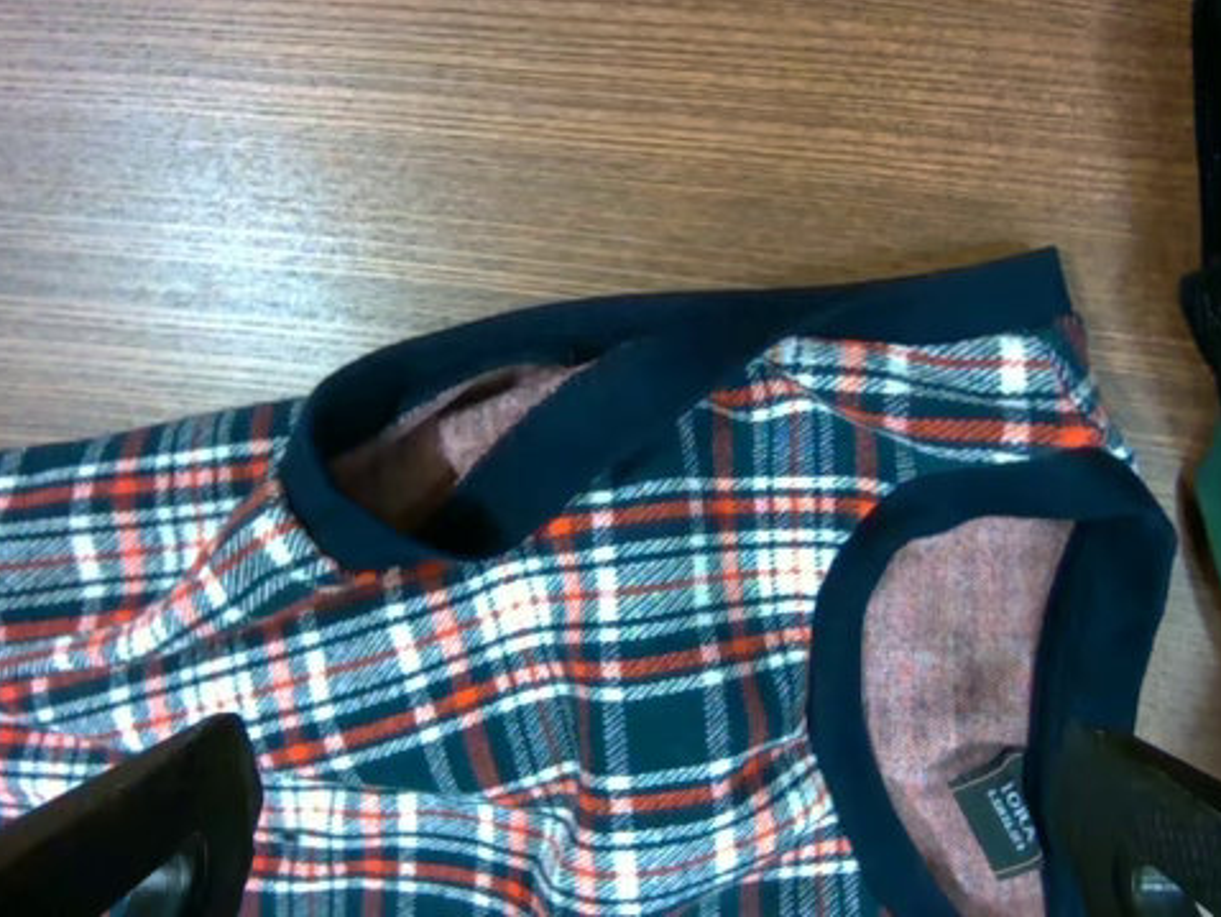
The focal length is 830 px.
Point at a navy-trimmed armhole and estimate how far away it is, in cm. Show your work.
Pixel: (662, 343)
Opposite edges: (289, 502), (1047, 249)
Size in pixels = sqrt((1047 - 289)^2 + (502 - 249)^2) = 799 px
True size: about 19.5 cm
Distance from the camera = focal length * true size / size in pixels = 830 * 19.5 / 799 = 20.3 cm
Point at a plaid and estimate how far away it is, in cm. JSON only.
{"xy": [524, 711], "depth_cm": 22.6}
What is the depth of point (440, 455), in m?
0.225
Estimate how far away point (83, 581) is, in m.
0.236
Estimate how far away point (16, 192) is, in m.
0.245
